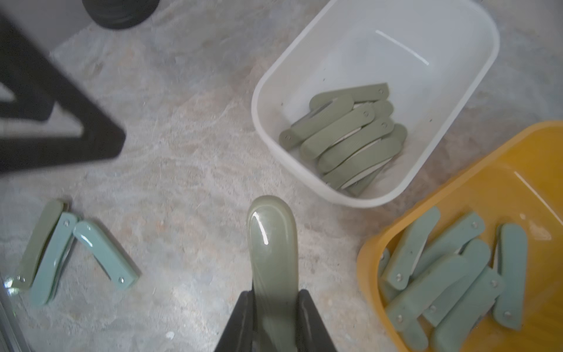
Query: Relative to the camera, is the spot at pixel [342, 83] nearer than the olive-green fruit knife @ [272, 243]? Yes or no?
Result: no
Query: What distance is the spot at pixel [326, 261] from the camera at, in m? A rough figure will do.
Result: 0.22 m
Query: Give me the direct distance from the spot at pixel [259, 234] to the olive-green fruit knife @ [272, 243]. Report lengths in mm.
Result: 7 mm
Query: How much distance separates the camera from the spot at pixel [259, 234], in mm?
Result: 85 mm
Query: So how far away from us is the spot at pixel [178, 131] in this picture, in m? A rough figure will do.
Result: 0.27 m
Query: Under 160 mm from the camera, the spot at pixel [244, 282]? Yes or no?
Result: no
